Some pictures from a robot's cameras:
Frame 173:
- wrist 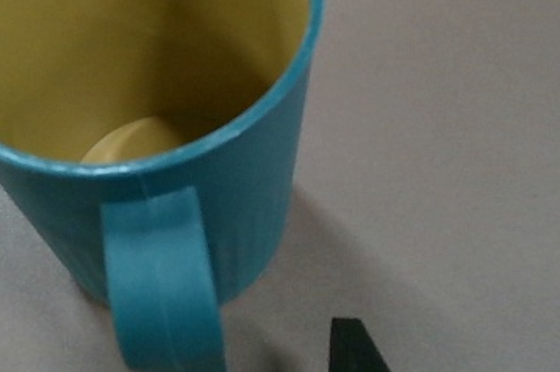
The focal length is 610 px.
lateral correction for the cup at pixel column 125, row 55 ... Left 1cm.
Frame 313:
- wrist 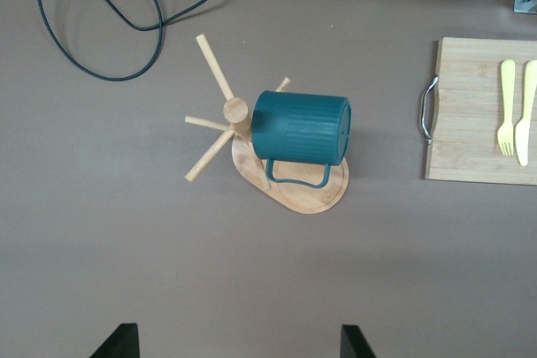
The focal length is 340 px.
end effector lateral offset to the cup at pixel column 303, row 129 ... Right 5cm.
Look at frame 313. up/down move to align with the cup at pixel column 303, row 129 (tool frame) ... Up 14cm.
